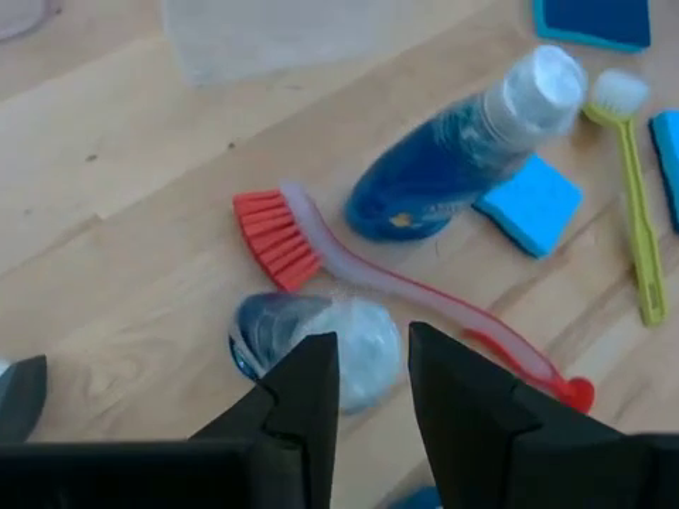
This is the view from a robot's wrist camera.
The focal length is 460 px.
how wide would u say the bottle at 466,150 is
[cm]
4.1cm

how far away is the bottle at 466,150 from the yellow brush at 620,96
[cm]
23.9cm

